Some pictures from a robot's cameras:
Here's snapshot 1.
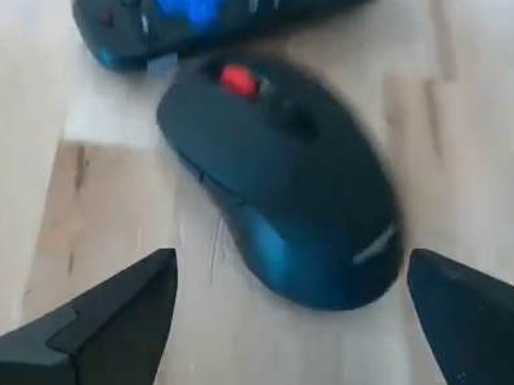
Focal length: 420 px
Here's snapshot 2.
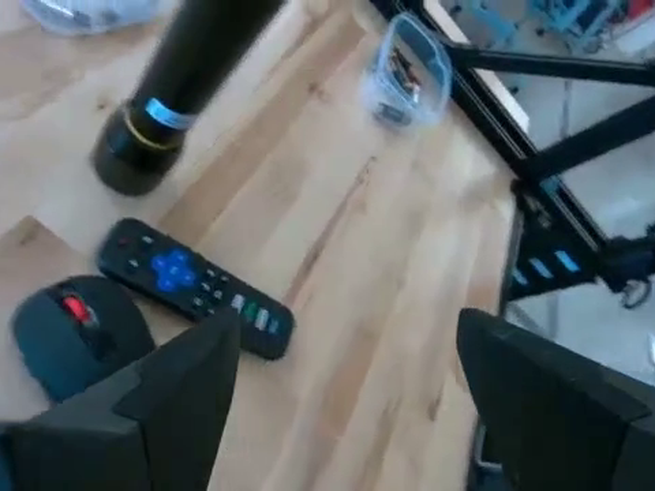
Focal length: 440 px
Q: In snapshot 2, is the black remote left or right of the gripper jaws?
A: Left.
